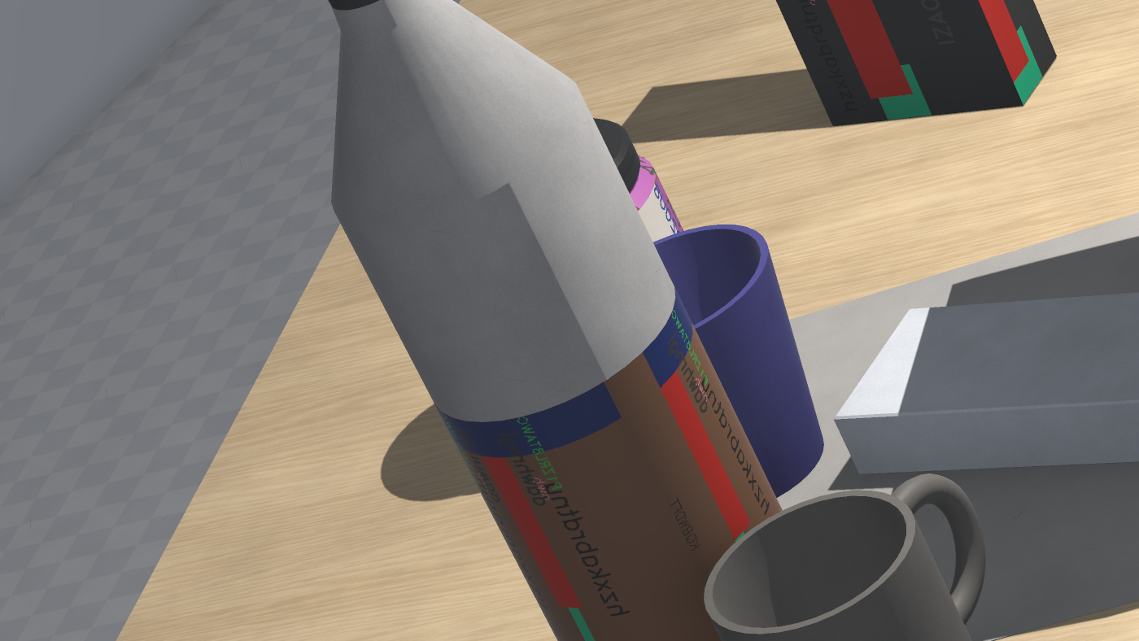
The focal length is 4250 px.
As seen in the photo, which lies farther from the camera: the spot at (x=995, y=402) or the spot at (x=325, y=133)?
The more distant is the spot at (x=325, y=133).
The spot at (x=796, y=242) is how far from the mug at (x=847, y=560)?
35 cm or so.
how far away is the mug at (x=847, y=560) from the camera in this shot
That's 141 cm.
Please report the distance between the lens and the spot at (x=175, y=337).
The depth is 383 cm.
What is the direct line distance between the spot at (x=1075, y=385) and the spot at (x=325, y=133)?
Just about 261 cm.
